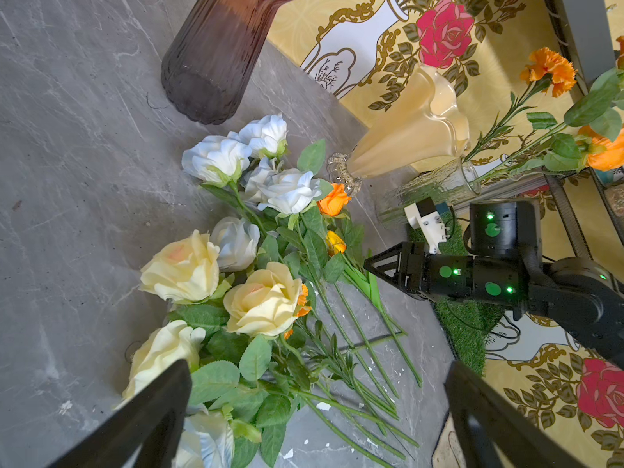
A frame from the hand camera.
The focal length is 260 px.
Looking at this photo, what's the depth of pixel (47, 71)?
0.273 m.
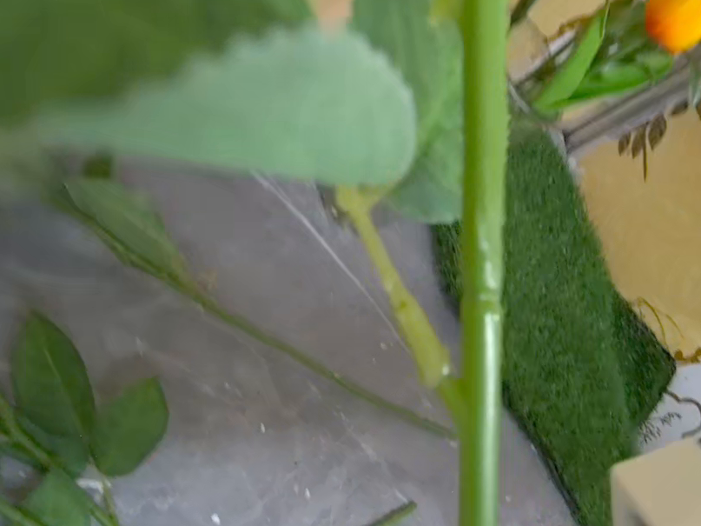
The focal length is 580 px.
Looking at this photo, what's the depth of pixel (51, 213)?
0.370 m.
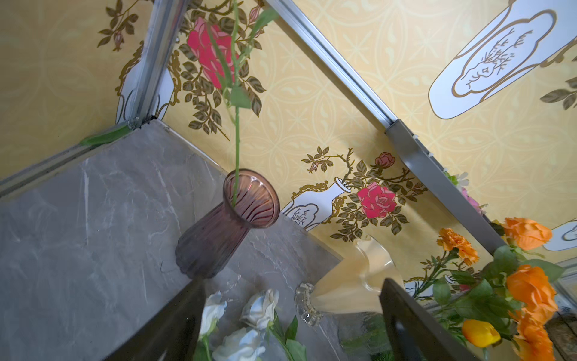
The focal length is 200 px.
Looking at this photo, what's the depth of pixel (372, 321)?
0.478 m.
